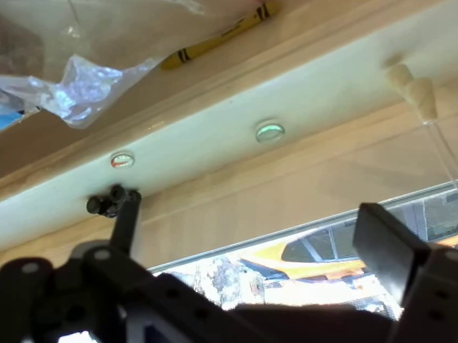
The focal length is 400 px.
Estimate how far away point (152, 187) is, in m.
0.314
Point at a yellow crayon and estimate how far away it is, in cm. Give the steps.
Location: (220, 36)
Edge pixels: (161, 69), (279, 3)
Span in the image = √((279 − 161)² + (69 − 3)²) = 135 px
Physical span ≈ 9.0 cm
Depth = focal length × physical span ÷ span in the image = 400 × 9.0 ÷ 135 = 26.7 cm
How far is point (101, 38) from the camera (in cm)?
26.4
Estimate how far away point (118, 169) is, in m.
0.278
